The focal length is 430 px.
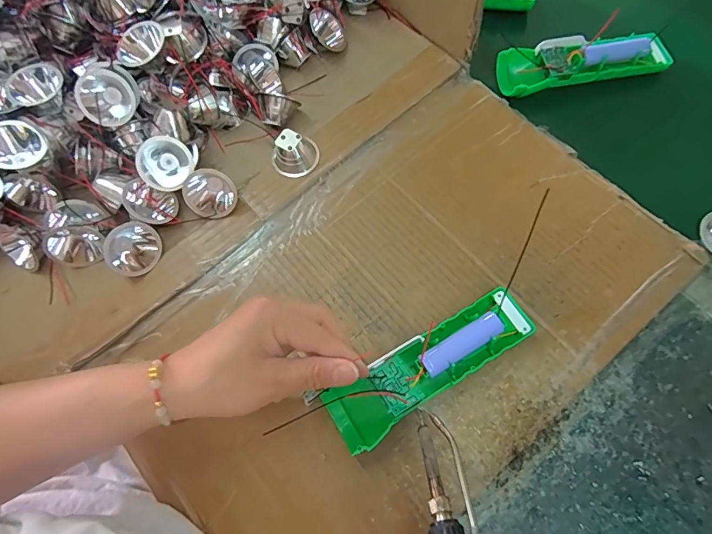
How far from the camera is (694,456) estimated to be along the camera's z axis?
290 mm

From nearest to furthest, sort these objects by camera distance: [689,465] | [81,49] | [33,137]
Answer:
1. [689,465]
2. [33,137]
3. [81,49]

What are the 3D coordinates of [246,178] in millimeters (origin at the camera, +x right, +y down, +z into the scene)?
(-99, -80, 388)

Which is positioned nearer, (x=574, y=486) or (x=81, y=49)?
(x=574, y=486)

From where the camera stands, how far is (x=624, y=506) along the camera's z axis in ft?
0.939

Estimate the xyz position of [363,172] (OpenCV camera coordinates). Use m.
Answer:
(0.007, -0.085, 0.387)

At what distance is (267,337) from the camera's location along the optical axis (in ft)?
0.836

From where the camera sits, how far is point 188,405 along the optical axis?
0.249m

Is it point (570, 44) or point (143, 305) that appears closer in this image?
point (143, 305)

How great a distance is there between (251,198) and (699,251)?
1.184 feet

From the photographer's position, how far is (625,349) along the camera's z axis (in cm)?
31.8

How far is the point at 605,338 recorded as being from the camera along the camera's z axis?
0.318m

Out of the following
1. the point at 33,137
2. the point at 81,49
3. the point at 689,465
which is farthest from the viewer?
the point at 81,49

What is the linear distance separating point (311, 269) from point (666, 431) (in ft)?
0.932

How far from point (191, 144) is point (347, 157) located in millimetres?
135

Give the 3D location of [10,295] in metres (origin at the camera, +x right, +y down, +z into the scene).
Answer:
(-0.279, 0.023, 0.347)

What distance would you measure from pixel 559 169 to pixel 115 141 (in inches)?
14.86

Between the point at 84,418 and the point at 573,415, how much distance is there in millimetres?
315

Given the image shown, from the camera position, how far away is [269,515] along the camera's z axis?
0.969 ft

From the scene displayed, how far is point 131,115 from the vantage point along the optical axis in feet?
1.175

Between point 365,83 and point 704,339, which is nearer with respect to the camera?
point 704,339

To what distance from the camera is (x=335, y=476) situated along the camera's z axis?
304mm

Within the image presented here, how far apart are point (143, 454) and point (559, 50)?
478 millimetres
